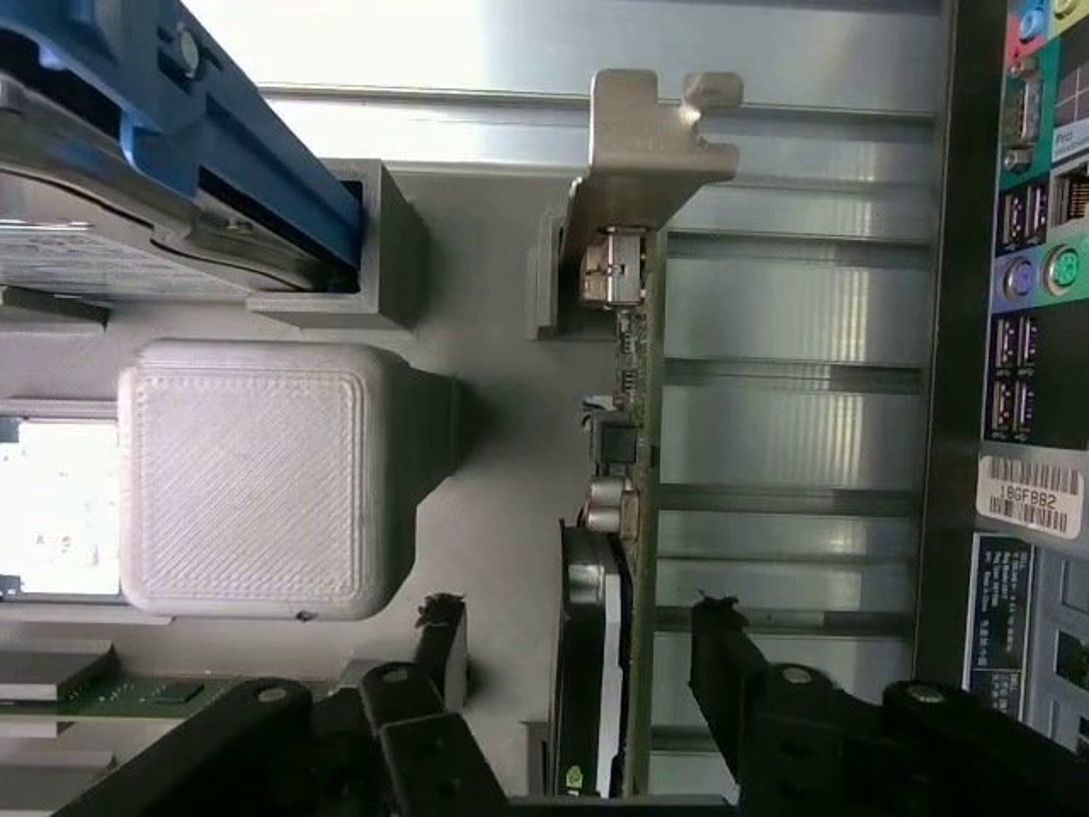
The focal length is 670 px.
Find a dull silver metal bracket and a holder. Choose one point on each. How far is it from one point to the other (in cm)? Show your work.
Dull silver metal bracket: at (654, 138), depth ≈ 8.5 cm
Holder: at (247, 479), depth ≈ 6.5 cm
Gap in the image plane ≈ 6.0 cm
Depth gap = 8.5 - 6.5 = 2.0 cm
Total distance = √(gap in the image plane² + depth gap²) = √(6.0² + 2.0²) = 6.3 cm
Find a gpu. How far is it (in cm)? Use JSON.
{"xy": [633, 494], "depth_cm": 12.9}
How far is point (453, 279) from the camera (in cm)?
20.5
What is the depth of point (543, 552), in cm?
20.8
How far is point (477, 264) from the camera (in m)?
0.204
